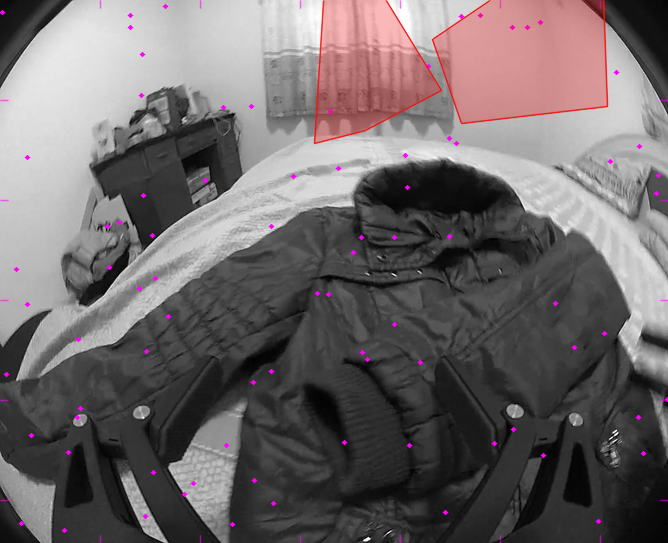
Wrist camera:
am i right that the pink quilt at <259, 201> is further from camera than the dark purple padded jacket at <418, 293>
yes
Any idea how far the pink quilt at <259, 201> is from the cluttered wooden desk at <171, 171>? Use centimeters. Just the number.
118.5
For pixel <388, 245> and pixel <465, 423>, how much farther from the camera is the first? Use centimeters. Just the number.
19.0
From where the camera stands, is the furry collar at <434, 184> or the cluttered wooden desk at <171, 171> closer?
furry collar
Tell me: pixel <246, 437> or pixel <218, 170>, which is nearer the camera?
pixel <246, 437>
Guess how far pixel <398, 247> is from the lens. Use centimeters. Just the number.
26.5
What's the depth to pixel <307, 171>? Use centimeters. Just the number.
53.5
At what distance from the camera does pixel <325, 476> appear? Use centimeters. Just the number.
11.3
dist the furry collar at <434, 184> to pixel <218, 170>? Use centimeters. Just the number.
182.3
